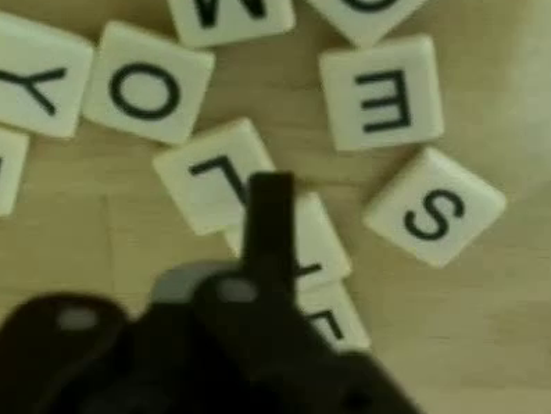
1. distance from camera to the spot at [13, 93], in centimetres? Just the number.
16.9
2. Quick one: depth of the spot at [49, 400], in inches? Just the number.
4.1
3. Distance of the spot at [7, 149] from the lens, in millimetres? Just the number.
176
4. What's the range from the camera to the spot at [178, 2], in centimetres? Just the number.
15.8
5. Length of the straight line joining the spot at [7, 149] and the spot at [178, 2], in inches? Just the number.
1.7
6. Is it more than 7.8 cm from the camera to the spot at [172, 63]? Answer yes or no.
Yes.
